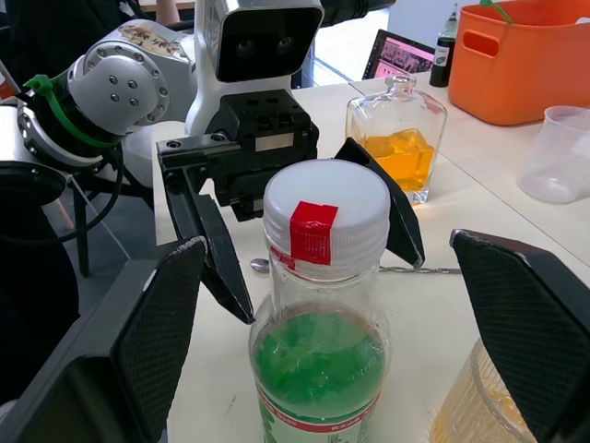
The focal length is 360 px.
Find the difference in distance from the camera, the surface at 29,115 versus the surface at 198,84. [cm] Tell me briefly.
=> Approximately 6.4 cm.
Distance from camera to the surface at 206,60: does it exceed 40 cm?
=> no
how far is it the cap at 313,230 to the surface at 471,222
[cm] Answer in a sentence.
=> It comes to 36.0 cm.
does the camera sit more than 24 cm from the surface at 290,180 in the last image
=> no
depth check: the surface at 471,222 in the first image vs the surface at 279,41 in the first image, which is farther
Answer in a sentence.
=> The more distant is the surface at 471,222 in the first image.
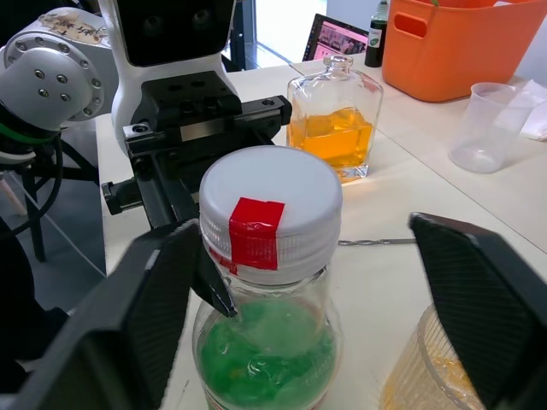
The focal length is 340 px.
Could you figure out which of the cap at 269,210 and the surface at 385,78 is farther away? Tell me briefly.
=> Probably the surface at 385,78.
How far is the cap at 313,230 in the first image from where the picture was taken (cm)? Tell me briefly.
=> Depth: 8.5 cm.
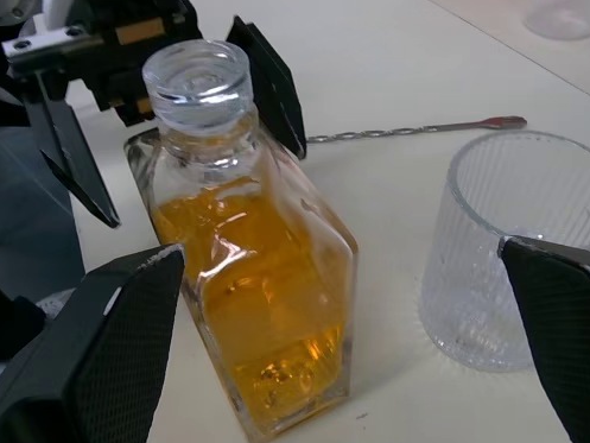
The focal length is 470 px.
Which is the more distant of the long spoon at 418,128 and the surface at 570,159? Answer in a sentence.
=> The long spoon at 418,128 lies farther out.
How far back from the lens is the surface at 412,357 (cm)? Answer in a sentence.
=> The depth is 22.8 cm.
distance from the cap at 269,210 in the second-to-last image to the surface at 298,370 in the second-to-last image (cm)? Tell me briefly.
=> ~7.7 cm
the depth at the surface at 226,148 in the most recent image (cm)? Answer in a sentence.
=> I'd estimate 13.7 cm.
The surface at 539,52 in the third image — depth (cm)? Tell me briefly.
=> 40.7 cm, roughly.
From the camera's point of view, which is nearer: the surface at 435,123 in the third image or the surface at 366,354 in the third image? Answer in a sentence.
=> It's the surface at 366,354 in the third image.
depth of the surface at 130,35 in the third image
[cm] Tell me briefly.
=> Depth: 17.9 cm.
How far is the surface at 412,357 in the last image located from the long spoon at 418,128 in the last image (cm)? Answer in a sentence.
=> I get 17.7 cm.
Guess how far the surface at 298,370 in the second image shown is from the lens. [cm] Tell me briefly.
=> Estimated at 12.0 cm.
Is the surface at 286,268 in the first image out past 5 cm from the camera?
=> yes
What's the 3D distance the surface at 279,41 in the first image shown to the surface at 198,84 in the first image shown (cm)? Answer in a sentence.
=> I get 5.6 cm.
